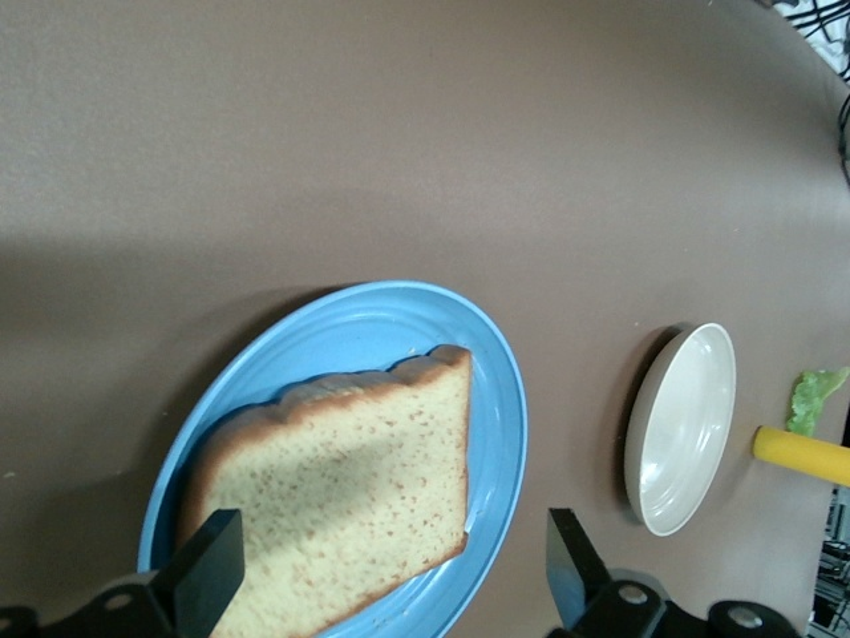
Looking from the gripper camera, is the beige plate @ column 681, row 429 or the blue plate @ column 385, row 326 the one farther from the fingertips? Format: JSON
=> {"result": "beige plate"}
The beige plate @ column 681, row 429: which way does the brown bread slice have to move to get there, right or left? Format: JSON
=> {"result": "right"}
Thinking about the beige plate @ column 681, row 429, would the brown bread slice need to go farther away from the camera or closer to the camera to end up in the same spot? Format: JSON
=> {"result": "farther"}
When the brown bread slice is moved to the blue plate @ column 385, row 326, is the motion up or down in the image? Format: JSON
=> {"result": "up"}
